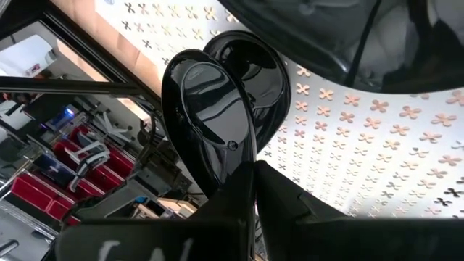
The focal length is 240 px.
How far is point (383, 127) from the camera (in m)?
0.106
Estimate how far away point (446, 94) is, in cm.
8.3
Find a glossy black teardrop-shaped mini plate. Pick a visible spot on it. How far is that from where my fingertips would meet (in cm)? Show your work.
Where the fingertips would meet: at (255, 173), depth ~ 11.0 cm
Glossy black teardrop-shaped mini plate: at (250, 60), depth ~ 10.5 cm
Forward = object depth - fingertip depth = 10.5 - 11.0 = -0.5 cm
Right of the fingertips ~ -0.3 cm
Down from the fingertips ~ -5.1 cm
Total distance = sqrt(forward**2 + right**2 + down**2) = sqrt((-0.5)**2 + (-0.3)**2 + (-5.1)**2) = 5.1 cm
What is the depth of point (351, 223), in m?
0.037
